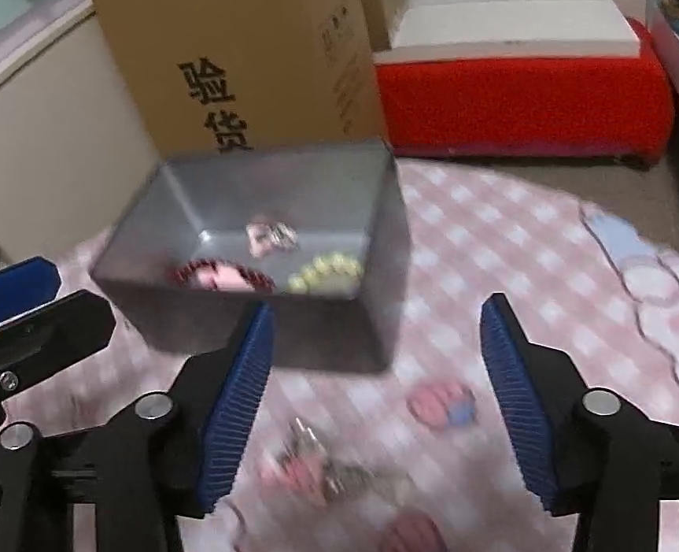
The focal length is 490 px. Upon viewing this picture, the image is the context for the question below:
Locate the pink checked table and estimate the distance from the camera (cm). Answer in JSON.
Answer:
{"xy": [538, 268], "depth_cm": 24.3}

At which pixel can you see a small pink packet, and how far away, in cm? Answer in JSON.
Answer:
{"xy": [270, 237], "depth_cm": 30.0}

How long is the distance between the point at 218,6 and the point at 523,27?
31.20 inches

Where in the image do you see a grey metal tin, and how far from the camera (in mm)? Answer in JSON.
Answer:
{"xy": [381, 222], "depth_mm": 209}

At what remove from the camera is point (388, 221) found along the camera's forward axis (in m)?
0.219

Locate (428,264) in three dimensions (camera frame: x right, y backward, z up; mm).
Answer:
(49, -265, 6)

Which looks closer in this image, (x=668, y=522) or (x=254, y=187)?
(x=668, y=522)

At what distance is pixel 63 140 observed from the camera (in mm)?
807

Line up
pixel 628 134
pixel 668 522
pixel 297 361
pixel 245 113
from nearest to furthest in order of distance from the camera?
pixel 668 522 → pixel 297 361 → pixel 245 113 → pixel 628 134

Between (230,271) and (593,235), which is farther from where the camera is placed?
(230,271)

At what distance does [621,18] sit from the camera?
39.67 inches

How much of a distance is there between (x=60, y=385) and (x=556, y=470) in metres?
0.294

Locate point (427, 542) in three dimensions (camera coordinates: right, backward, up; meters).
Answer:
(0.033, -0.175, -0.110)

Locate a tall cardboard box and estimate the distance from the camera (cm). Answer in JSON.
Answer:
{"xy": [240, 25], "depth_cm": 73.6}

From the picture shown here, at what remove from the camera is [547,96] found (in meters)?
1.063

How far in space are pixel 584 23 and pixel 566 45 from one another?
5.30 inches

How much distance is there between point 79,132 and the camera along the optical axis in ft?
2.761

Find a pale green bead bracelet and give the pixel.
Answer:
(325, 273)

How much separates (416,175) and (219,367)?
0.244 m

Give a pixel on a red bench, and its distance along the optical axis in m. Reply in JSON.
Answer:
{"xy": [523, 105], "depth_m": 1.102}

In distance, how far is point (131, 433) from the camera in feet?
0.246

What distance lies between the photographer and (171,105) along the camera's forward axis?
93.1 centimetres

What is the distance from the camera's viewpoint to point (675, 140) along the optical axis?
1199mm
